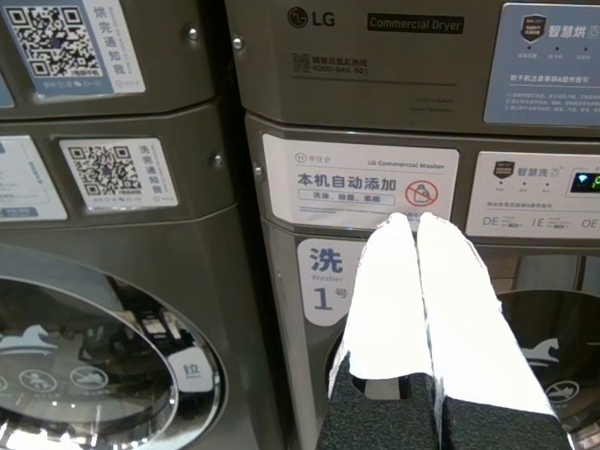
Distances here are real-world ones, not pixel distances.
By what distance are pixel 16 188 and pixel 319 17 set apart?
36.9 centimetres

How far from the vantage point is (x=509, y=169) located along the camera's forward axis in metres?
0.49

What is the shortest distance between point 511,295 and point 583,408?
31.2 cm

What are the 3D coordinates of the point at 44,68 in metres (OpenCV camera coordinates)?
(-0.224, -0.138, 0.515)

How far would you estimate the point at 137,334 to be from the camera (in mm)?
778

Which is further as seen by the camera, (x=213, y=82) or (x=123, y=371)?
(x=123, y=371)

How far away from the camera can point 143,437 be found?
0.93 metres

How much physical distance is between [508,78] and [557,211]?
15.9cm

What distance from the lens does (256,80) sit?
0.50 meters

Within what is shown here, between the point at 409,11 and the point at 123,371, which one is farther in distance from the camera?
the point at 123,371

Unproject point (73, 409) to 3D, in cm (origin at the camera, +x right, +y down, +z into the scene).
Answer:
(-35.9, 29.6, 89.5)

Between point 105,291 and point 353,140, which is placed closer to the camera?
point 353,140

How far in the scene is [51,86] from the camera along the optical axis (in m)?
0.53

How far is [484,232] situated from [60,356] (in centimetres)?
62.6

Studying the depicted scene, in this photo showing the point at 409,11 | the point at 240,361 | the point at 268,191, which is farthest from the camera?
the point at 240,361

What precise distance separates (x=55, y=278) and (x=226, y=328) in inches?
8.65

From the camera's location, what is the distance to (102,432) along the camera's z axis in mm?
934

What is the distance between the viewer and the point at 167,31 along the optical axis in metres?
0.50

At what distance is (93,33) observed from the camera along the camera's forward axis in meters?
0.49

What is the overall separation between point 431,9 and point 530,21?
77 millimetres

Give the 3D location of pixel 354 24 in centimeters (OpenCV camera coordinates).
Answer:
(4.4, -15.8, 43.1)

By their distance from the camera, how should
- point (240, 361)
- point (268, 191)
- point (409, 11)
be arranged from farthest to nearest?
point (240, 361) > point (268, 191) > point (409, 11)

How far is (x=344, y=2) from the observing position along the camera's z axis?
0.42 meters
